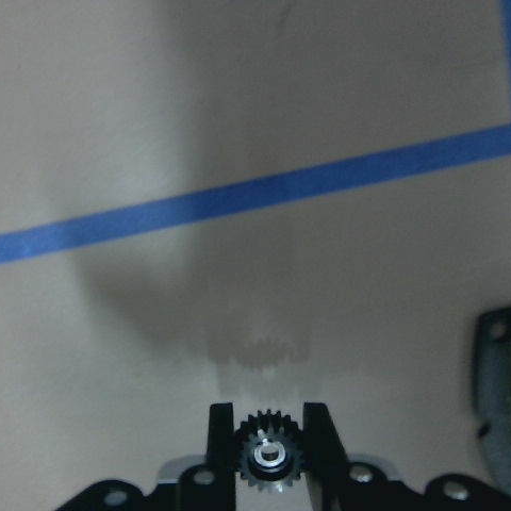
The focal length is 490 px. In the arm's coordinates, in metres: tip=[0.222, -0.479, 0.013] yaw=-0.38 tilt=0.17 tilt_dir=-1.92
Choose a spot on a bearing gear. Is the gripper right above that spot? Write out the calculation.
Bearing gear: at (269, 455)
Going straight down, the gripper lands at: (267, 433)
Offset right in the image ≈ 0.000 m
Offset up in the image ≈ 0.000 m
Image right, in the arm's axes = (cos(yaw), sin(yaw)) = (cos(-0.38), sin(-0.38)) = (0.929, -0.371)
Image up, in the arm's axes = (-sin(yaw), cos(yaw)) = (0.371, 0.929)
Move = offset right × image right + offset up × image up = 0.000 × (0.929, -0.371) + 0.000 × (0.371, 0.929) = (0.000, 0.000) m
Target = tip + move = (0.222, -0.479) + (0.000, 0.000) = (0.222, -0.479) m
Length of the move = √(0.000² + 0.000²) = 0.000 m
Lined up (within 0.02 m)? 0.000 < 0.02, so yes
